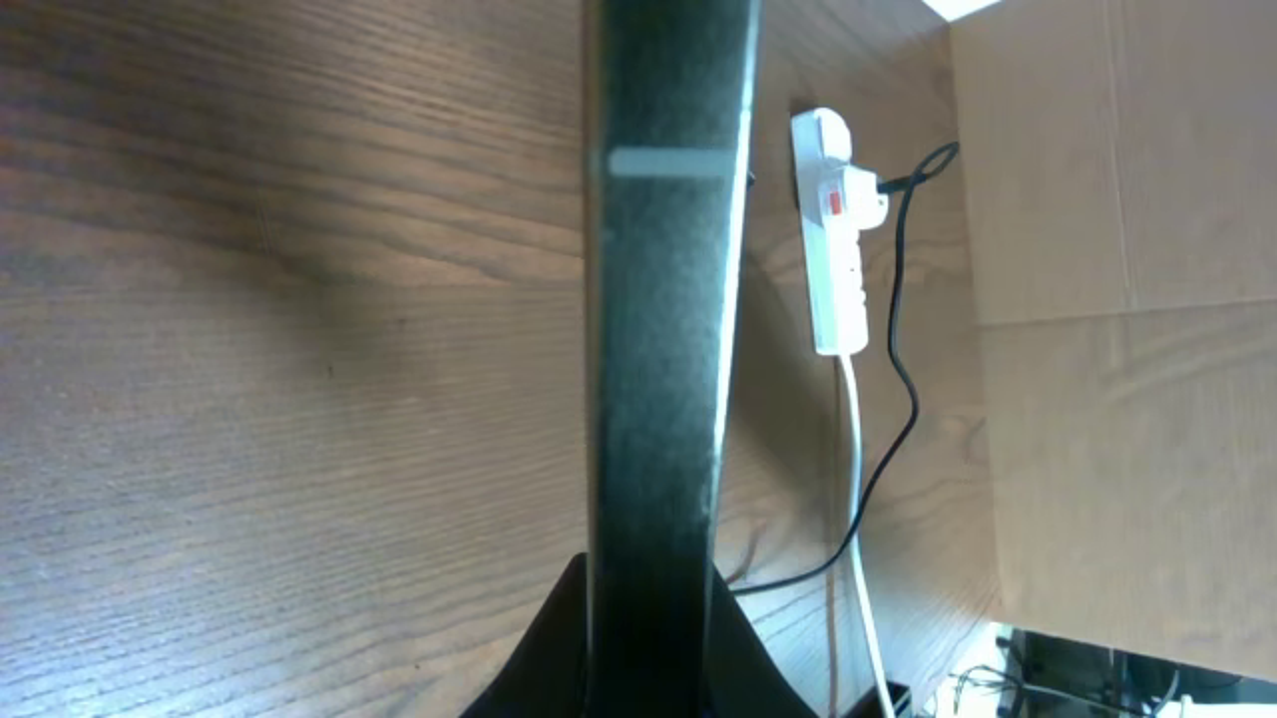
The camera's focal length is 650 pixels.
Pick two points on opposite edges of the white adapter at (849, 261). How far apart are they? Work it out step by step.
True size ≈ 20.2 cm
Opposite edges: (833, 113), (860, 350)
Apparent size = √((860 - 833)² + (350 - 113)²) = 239 px
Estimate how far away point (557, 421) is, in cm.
35.0
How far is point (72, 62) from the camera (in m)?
0.21
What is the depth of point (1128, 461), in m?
0.77
